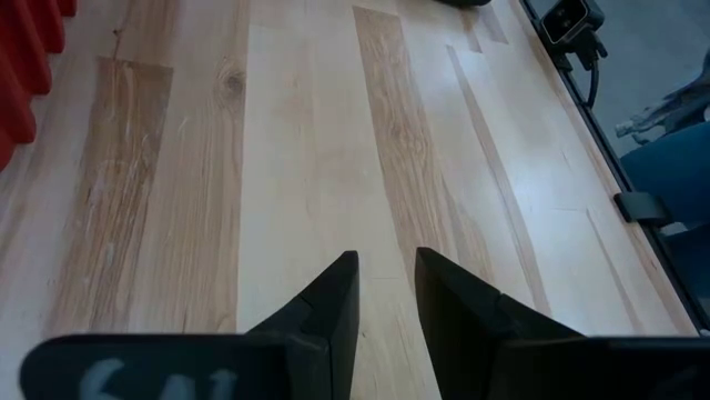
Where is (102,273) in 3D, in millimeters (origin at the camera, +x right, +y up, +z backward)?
(-113, -31, -157)

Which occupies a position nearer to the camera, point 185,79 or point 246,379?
point 246,379

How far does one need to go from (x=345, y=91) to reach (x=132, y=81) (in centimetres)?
13.6

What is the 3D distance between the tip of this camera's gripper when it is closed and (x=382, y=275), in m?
0.096

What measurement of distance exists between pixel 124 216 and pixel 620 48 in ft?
10.683

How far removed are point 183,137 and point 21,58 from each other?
0.252 ft

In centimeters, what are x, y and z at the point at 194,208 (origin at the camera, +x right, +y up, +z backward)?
(-8.5, -0.2, -18.5)

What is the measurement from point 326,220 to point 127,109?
0.420ft

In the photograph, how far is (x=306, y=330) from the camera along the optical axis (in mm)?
59

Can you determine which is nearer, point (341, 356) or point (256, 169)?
point (341, 356)

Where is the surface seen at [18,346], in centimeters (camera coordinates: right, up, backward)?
(-13.0, -5.4, -13.6)

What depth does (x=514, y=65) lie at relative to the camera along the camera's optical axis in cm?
36.8

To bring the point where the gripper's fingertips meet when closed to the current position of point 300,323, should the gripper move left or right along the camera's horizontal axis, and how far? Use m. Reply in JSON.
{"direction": "left", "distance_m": 0.020}

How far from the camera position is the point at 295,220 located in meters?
0.201

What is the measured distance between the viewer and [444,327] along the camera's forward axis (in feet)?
0.266

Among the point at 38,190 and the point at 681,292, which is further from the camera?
the point at 681,292

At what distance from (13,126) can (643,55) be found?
11.354 ft

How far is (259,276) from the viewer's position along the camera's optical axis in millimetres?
180

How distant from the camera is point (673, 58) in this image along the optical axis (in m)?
2.716

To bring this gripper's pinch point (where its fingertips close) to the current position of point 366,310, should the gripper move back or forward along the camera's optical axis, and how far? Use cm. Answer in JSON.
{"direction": "forward", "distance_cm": 8.0}

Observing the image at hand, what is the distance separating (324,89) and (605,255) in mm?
247

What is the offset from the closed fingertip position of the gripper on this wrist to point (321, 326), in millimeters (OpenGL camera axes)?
(-16, -2, 49)

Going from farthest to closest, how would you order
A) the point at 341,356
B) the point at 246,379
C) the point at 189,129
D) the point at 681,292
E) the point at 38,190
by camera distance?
the point at 681,292
the point at 189,129
the point at 38,190
the point at 341,356
the point at 246,379

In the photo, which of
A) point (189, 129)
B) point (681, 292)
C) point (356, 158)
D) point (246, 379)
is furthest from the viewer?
point (681, 292)

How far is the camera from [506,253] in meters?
0.241

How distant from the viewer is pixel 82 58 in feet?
0.674

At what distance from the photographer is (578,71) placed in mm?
396
